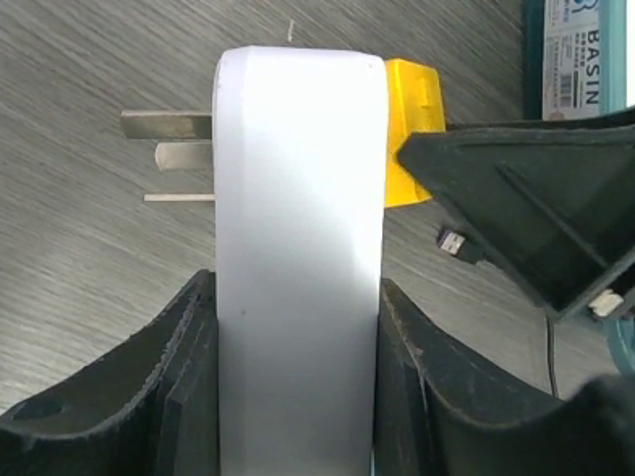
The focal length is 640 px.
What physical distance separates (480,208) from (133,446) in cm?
17.4

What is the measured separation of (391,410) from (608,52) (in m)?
0.265

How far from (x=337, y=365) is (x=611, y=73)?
0.833 feet

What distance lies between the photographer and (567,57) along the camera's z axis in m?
0.340

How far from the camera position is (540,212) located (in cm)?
21.0

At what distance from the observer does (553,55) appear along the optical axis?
0.351 m

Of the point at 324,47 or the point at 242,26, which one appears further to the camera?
the point at 324,47

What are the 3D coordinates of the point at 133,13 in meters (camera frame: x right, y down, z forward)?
(-0.081, -0.099, 0.274)

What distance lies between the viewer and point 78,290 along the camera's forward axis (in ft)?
0.906

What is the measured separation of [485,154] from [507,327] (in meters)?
0.215

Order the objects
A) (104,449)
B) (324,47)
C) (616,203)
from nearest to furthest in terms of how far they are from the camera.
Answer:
(104,449) → (616,203) → (324,47)

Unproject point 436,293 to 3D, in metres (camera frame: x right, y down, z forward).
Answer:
(0.069, 0.032, 0.372)

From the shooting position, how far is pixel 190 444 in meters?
0.094

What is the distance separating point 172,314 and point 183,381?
0.082ft

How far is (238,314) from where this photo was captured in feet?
0.371

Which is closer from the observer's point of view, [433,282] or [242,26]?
[242,26]

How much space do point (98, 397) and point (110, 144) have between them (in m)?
0.218

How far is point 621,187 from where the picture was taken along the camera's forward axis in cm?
19.8

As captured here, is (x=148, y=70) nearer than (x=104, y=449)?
No

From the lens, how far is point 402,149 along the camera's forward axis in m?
0.225

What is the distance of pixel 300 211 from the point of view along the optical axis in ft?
0.365

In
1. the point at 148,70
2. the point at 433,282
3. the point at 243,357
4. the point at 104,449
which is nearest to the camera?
the point at 104,449

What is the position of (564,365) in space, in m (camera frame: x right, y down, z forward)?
(0.165, 0.085, 0.430)
